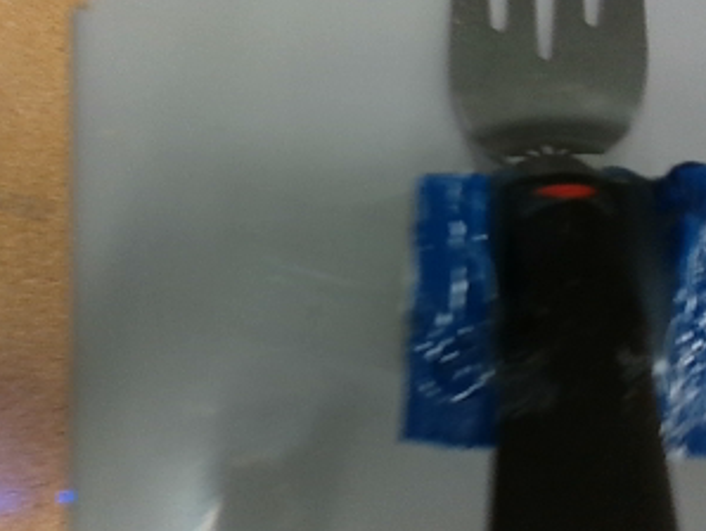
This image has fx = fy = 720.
1. distance camera the spot at pixel (498, 325)
In centimetres, please. No need to be exact. Spell it out.
eleven centimetres
2. distance camera the spot at pixel (366, 373)
In centimetres, please. No need to be exact. Spell it out.
fifteen centimetres
3. distance camera the spot at pixel (29, 397)
In centimetres, please. No need to be exact. Spell it out.
forty-two centimetres
4. distance camera the spot at pixel (174, 36)
In centimetres, please. No need to be exact. Spell it out.
eighteen centimetres
5. distance camera the spot at pixel (475, 96)
In centimetres, please. No need to be exact. Spell it out.
sixteen centimetres
6. distance camera the spot at pixel (93, 496)
In centimetres, please. No need to be exact. Spell it out.
fifteen centimetres
7. Tell me the distance from the camera to the spot at pixel (91, 228). In centimetres, please. No need to be exact. Spell it out.
seventeen centimetres
8. Give me the direct distance from the spot at pixel (93, 496) to the spot at pixel (174, 36). In centimetres, please. No need to be exact. Spell it out.
eleven centimetres
